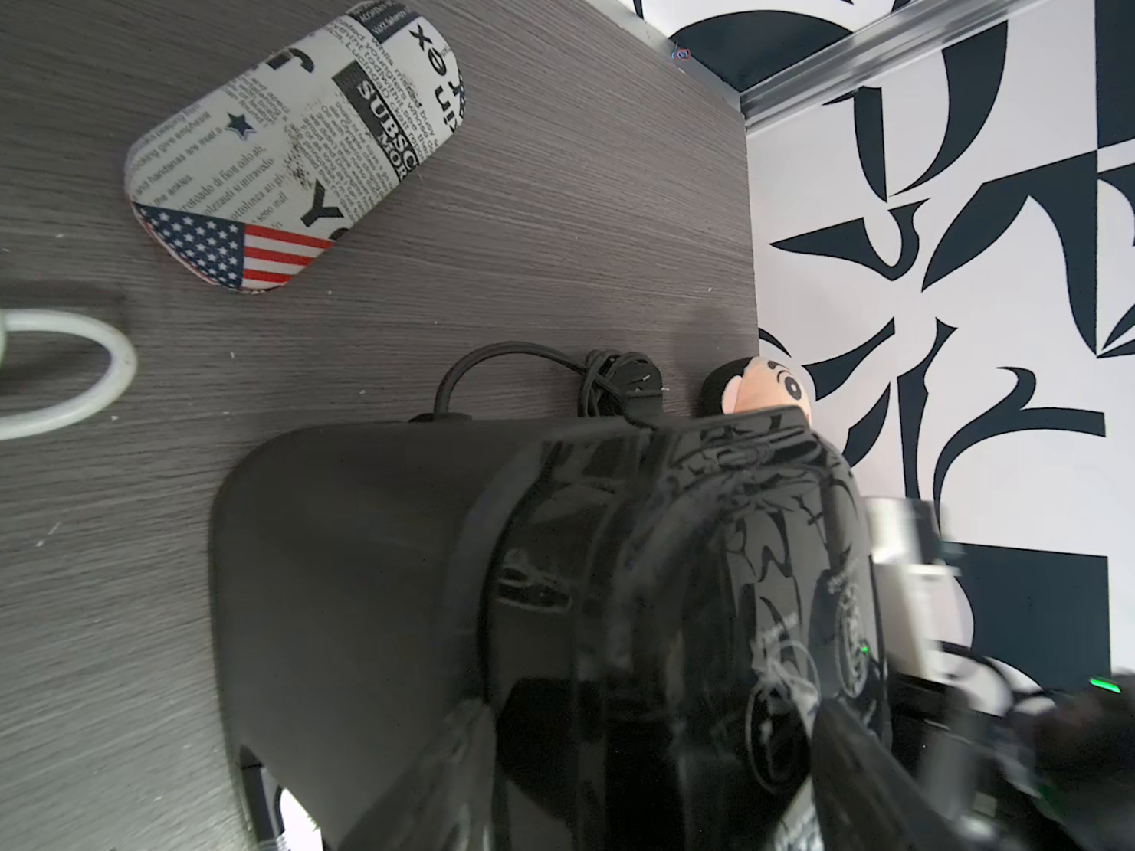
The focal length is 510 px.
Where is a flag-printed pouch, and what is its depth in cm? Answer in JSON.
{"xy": [270, 164], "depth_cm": 20.5}
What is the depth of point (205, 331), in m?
0.22
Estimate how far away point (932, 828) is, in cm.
7.3
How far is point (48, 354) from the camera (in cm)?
18.4
